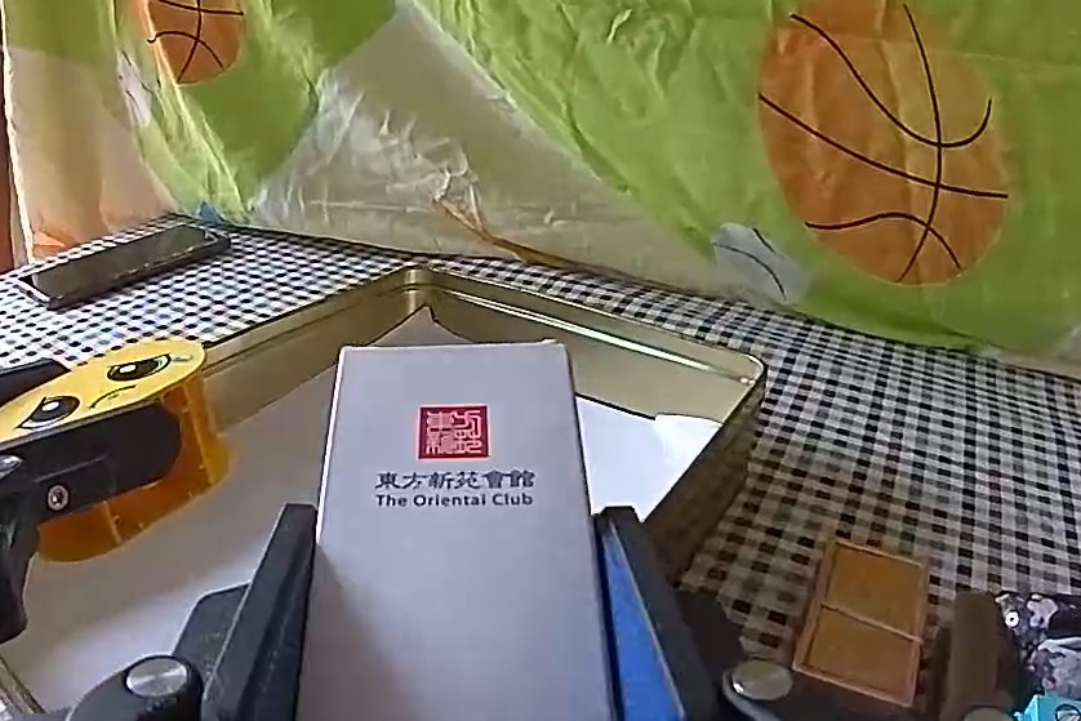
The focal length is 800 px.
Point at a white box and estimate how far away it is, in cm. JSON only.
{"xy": [454, 664], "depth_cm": 9.5}
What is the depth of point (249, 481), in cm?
31.0
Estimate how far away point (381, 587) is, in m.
0.10
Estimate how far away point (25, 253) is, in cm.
72.6
